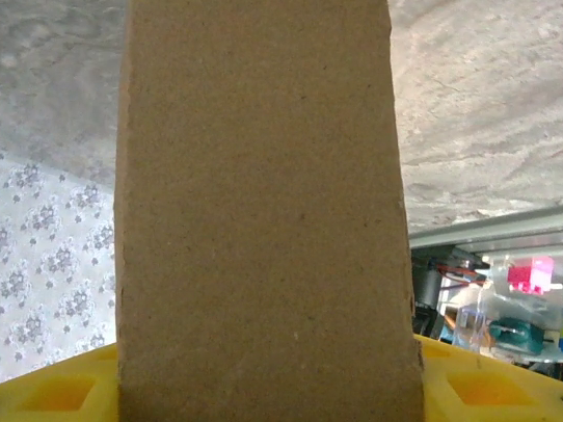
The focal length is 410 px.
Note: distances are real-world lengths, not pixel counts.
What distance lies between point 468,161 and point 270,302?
0.260 m

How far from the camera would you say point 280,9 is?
3.00 inches

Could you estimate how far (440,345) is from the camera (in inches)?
3.34

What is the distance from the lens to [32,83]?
14.79 inches

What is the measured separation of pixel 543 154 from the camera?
253mm

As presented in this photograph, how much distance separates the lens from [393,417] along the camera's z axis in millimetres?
70

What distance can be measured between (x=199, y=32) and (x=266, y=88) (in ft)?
0.055

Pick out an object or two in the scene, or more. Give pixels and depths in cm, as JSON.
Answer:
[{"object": "cardboard", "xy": [259, 210], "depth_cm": 7.2}]

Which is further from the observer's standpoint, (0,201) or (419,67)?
(0,201)

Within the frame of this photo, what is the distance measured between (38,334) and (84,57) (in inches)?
24.10

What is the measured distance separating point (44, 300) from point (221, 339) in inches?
31.39

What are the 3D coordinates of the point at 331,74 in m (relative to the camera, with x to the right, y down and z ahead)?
(0.009, -0.025, 0.075)

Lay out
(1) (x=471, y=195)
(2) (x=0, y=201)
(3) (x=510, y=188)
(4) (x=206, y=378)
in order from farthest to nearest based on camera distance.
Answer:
1. (2) (x=0, y=201)
2. (1) (x=471, y=195)
3. (3) (x=510, y=188)
4. (4) (x=206, y=378)

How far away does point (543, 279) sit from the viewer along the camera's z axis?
489 millimetres

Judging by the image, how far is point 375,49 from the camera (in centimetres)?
7.6

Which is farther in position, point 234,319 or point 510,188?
point 510,188

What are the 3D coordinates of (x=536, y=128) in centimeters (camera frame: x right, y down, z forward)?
(14.3, -4.7, 22.9)

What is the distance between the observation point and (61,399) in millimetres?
72
